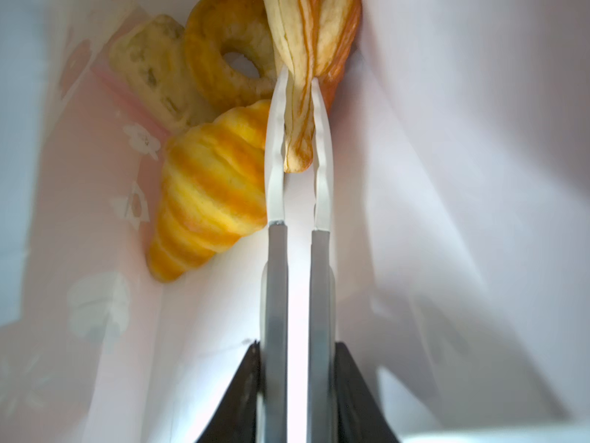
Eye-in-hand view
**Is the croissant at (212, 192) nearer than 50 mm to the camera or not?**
no

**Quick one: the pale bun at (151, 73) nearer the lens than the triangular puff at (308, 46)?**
no

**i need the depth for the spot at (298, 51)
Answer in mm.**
99 mm

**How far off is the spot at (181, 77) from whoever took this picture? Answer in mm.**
151 mm

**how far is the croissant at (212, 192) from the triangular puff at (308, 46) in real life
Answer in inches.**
3.0 in

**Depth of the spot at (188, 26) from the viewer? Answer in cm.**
15.0 cm

